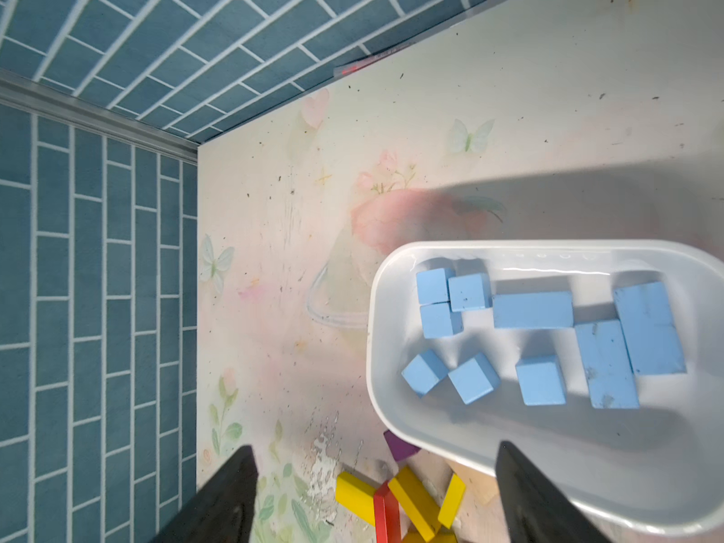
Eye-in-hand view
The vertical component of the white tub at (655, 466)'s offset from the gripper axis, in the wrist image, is 122 mm down.
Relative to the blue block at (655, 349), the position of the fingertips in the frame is lower.
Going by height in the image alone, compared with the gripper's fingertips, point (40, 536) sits lower.
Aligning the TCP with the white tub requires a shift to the right.
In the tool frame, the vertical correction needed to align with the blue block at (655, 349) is 50 mm down.
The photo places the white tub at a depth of 220 mm.
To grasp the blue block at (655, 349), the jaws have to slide right.
